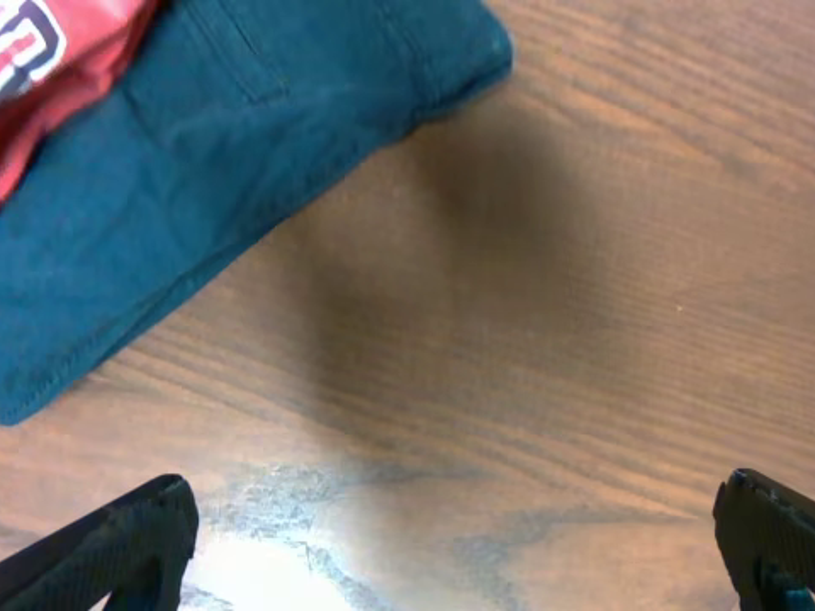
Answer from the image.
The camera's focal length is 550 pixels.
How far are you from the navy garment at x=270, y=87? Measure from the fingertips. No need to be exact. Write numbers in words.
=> eighteen centimetres
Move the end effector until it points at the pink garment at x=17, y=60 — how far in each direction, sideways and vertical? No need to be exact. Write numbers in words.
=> left by thirteen centimetres / up by seven centimetres
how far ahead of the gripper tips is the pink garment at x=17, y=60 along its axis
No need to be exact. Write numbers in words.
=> ten centimetres
